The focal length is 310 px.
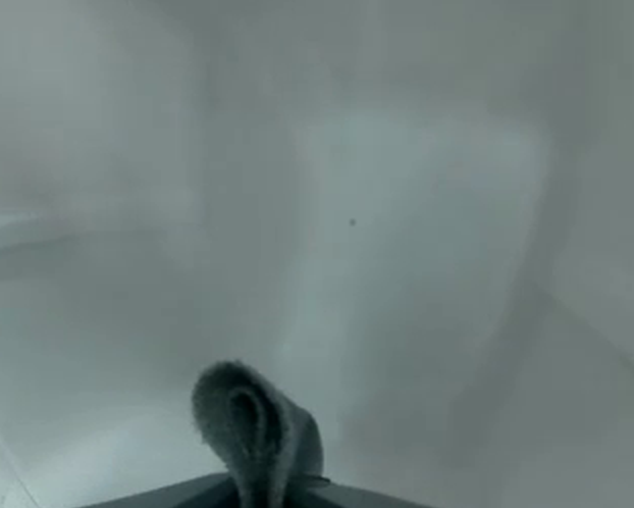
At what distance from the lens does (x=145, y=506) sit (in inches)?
2.02

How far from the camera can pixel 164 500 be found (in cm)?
5.6

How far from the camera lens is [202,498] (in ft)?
0.199

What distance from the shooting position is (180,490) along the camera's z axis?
6.3cm

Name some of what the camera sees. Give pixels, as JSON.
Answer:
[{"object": "grey cloth", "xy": [253, 437]}]

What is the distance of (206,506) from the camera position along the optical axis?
0.193 feet

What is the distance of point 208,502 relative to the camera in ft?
0.199
